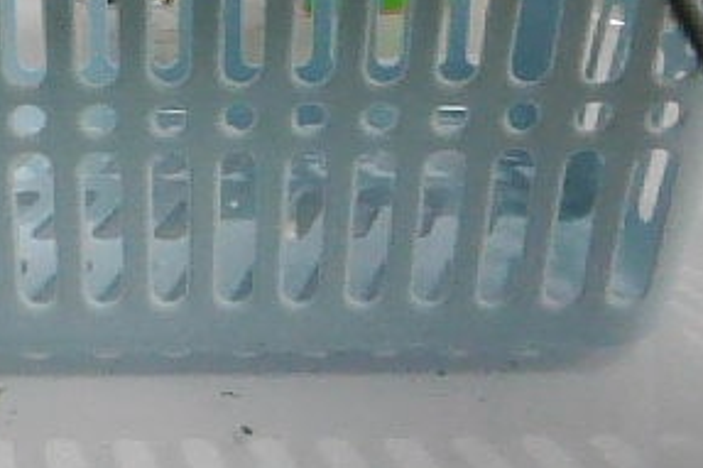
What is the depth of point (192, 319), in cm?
35.6
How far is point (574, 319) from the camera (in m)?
0.358
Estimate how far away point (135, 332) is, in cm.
35.8
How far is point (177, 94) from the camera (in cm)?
32.2
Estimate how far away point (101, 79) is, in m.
0.321
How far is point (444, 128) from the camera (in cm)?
32.6
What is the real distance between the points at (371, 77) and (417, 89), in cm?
1.3
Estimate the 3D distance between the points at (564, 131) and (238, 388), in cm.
12.3
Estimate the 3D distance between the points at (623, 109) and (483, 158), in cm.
3.9
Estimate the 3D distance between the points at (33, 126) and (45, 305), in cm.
6.0
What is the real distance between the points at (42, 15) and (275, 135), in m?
0.071
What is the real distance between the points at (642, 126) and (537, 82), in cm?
3.5
